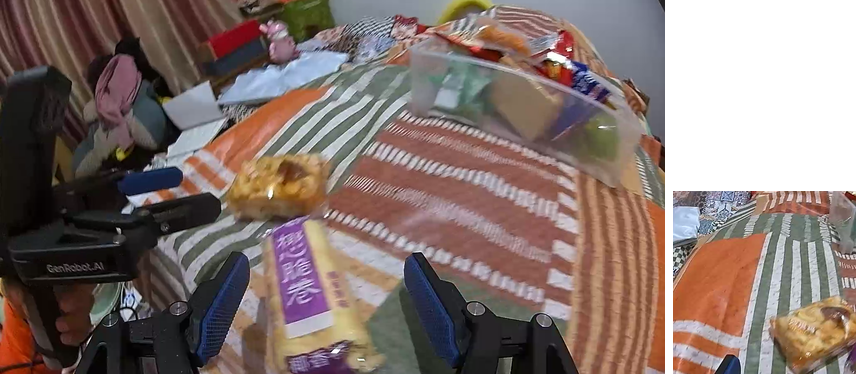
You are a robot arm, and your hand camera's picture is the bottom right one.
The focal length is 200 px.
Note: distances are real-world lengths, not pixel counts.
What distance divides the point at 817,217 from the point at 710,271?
0.846 feet

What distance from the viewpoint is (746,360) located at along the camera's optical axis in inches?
6.62

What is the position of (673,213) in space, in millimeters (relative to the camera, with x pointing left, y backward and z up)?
(405, -774, 302)

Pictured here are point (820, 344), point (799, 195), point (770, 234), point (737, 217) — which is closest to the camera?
point (820, 344)

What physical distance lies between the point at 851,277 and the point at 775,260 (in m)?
0.10

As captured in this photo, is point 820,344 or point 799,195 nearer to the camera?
point 820,344

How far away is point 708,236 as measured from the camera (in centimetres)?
37.2

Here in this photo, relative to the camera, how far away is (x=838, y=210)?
1.063 ft

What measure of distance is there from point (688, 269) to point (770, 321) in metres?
0.15

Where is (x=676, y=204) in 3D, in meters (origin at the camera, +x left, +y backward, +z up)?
(0.458, -0.893, 0.394)

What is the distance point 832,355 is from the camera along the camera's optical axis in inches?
6.15

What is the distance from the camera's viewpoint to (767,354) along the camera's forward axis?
0.559 feet

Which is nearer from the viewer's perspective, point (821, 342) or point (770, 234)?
point (821, 342)

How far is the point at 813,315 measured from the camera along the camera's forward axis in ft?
0.55

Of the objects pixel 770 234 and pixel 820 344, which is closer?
pixel 820 344

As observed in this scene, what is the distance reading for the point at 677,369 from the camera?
13.9 centimetres

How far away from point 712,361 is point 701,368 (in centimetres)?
1.3

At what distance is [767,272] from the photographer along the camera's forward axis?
246mm

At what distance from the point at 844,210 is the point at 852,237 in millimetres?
51

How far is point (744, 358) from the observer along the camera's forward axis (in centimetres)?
17.0

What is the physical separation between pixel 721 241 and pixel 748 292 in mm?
136

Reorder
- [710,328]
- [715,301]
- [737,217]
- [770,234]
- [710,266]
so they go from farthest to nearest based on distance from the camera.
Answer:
[737,217] > [770,234] > [710,266] > [715,301] > [710,328]

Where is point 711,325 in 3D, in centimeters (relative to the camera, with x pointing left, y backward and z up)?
(5.0, -18.0, -3.8)
